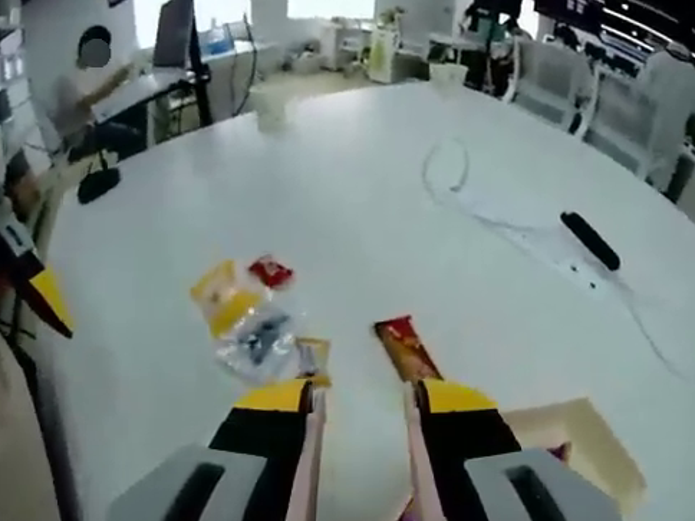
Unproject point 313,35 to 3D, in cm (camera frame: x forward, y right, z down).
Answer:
(390.2, -60.4, -360.3)

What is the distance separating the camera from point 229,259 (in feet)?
1.013

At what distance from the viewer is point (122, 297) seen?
0.266 m

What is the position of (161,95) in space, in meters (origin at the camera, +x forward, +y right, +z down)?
(0.540, -0.446, -0.376)

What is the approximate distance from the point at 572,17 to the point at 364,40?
2.950m

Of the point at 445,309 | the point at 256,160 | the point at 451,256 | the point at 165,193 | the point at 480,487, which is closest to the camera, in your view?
the point at 480,487

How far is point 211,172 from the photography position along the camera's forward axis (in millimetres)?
434

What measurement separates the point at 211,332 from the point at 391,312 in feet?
0.531

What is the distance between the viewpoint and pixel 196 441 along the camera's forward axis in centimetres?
18.0

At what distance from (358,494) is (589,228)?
0.422m

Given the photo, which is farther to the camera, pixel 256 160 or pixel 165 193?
pixel 256 160

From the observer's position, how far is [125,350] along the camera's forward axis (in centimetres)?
22.4

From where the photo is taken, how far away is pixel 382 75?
3380 millimetres

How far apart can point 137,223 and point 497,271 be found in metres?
0.462

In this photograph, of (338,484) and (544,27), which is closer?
(338,484)

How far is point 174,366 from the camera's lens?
221mm

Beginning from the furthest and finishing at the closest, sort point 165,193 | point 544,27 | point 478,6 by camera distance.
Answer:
1. point 544,27
2. point 478,6
3. point 165,193

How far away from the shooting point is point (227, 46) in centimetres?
174.3

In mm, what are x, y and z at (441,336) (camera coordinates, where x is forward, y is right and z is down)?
(248, 80, 67)

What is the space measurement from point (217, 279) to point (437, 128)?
20.21 inches

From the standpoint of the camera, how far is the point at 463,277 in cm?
29.3

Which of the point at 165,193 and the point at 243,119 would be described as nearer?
the point at 165,193

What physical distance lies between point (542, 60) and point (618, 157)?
0.740 meters
